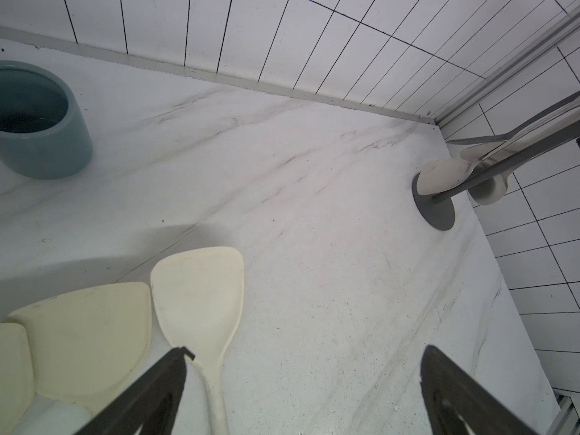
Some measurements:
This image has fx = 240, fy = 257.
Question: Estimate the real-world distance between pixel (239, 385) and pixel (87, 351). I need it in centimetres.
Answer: Roughly 15.0 centimetres.

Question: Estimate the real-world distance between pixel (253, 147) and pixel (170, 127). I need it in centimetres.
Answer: Roughly 12.0 centimetres.

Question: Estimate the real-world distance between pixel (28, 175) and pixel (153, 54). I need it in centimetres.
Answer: Roughly 24.0 centimetres.

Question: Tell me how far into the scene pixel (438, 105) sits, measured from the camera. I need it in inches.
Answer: Estimated at 27.5 inches.

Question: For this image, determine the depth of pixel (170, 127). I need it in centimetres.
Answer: Approximately 33.9 centimetres.

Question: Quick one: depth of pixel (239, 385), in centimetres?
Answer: 27.4 centimetres, roughly.

